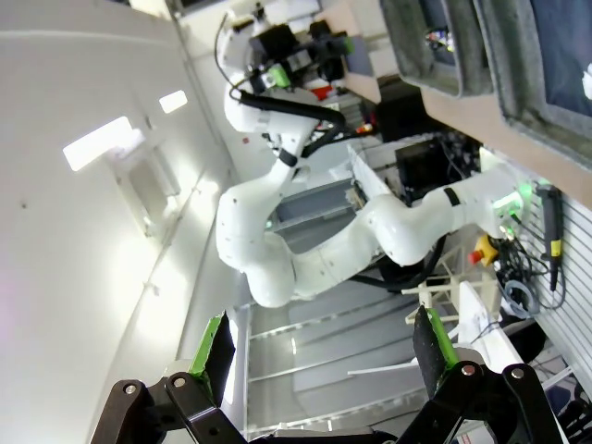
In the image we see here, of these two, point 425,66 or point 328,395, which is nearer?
point 425,66

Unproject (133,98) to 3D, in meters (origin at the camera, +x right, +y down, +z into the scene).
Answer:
(-1.614, -1.330, 2.975)

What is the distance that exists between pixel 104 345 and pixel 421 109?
226.9 centimetres

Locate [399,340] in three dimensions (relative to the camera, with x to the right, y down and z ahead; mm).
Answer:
(1131, 1185, 3407)

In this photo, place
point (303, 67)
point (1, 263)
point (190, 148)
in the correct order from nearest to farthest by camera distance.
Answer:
point (303, 67) < point (1, 263) < point (190, 148)

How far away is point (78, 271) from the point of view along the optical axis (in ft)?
5.496

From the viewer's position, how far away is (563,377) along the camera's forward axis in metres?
0.593

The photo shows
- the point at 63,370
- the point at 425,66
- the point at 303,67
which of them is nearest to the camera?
the point at 303,67

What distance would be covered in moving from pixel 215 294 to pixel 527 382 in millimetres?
3669

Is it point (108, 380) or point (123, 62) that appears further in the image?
point (123, 62)

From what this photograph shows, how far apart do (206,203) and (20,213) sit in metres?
2.844

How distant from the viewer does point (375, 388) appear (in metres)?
2.981

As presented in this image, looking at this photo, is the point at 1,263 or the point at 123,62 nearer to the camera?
the point at 1,263

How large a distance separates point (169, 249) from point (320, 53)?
2.683 metres

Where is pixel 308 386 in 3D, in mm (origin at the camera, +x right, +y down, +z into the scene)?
(145, 1556, 3157)

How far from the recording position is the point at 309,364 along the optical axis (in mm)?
3375

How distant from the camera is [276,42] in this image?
1.405ft

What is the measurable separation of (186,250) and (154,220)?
0.509 m

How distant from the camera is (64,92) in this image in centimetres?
189.0

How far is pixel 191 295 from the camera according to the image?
117.43 inches

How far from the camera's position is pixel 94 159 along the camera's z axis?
6.959 ft

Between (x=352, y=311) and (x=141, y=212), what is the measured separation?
8.586ft

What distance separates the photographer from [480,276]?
2.265 meters
